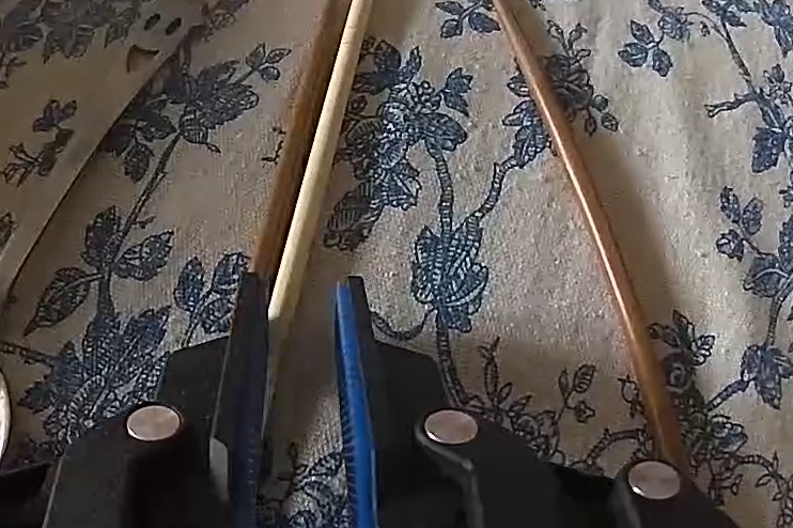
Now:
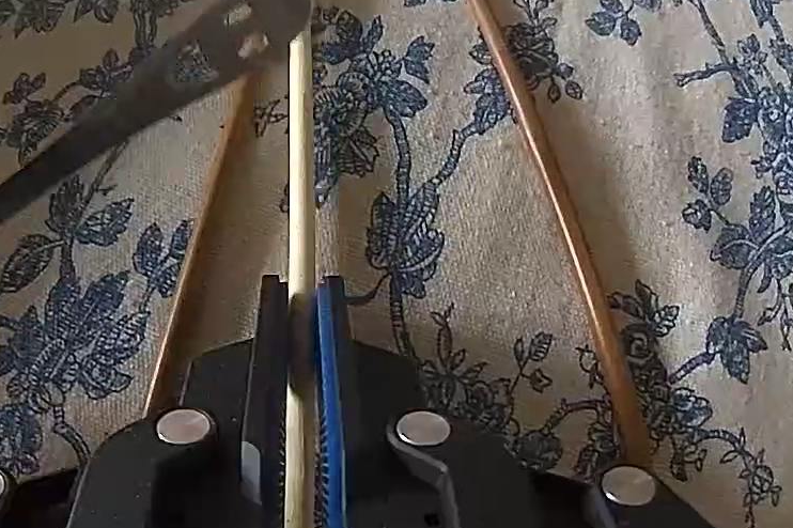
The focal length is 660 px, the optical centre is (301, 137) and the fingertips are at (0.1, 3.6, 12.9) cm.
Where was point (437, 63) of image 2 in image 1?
[476, 96]
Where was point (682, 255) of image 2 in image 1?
[717, 285]
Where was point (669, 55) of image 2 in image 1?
[699, 85]
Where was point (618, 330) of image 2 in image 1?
[658, 360]
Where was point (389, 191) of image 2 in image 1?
[433, 225]
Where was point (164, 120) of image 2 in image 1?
[201, 151]
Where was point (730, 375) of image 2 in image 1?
[763, 401]
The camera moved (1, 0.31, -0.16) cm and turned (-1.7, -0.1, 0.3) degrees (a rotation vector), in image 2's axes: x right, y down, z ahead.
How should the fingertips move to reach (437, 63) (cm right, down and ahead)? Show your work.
Match in image 1: (476, 96)
Lens distortion: small
Without the rotation = (476, 96) rotated by (1.7, 0.1, -0.3) degrees = (477, 75)
Disparity in x = 477 - 437 = 40 px
Pixels from centre = 477 - 301 = 176 px
Depth = (focal length * move right - pixels from centre * move ahead) / disparity = (660 * 1 - 176 * (-0.16)) / 40 = (660 - (-28.16)) / 40 = 688.16 / 40 = 17.2 cm
Right of the camera = (x - centre x) * depth / focal length = (437 - 301) * 17.2 / 660 = 3.5 cm
Down from the camera = (y - centre y) * depth / focal length = (63 - 137) * 17.2 / 660 = -1.9 cm
From the fingertips = (right, down, depth) - fingertips = (3.5, -1.9, 17.2) - (0.1, 3.6, 12.9) = (3.4, -5.5, 4.3) cm
Between the fingers? no
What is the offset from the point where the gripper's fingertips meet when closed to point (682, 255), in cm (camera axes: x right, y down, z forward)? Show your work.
Match in image 1: (717, 285)
Lens distortion: too large to triangulate
Depth ≈ 13.2 cm
Right of the camera ≈ 8.8 cm
Down from the camera ≈ 2.7 cm
From the fingertips = (right, down, depth) - fingertips = (8.8, 2.7, 13.2) - (0.1, 3.6, 12.9) = (8.7, -0.9, 0.3) cm
Between the fingers? no
